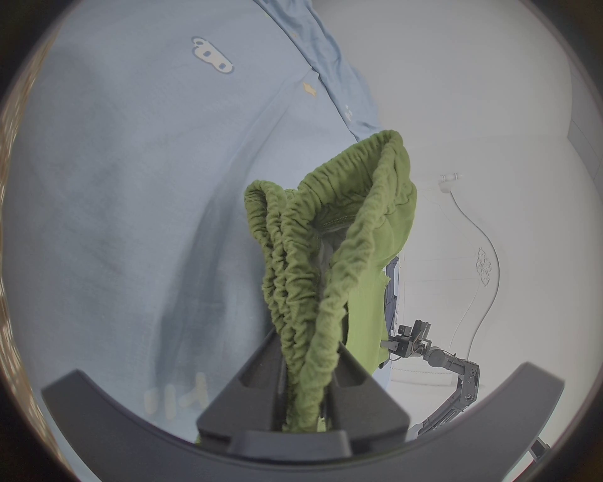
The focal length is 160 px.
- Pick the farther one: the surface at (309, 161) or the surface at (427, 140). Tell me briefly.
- The surface at (427, 140), by depth.
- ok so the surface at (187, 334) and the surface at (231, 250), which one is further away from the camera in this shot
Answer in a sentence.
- It's the surface at (231, 250).
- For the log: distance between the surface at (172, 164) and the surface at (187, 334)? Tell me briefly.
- 3.6 inches or so.
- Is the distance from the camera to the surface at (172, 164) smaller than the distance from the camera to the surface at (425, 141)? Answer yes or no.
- yes
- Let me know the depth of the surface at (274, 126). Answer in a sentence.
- That's 5.5 inches.
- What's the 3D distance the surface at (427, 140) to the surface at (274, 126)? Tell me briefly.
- About 71.1 inches apart.
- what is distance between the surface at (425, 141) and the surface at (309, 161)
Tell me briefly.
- Close to 69.3 inches.
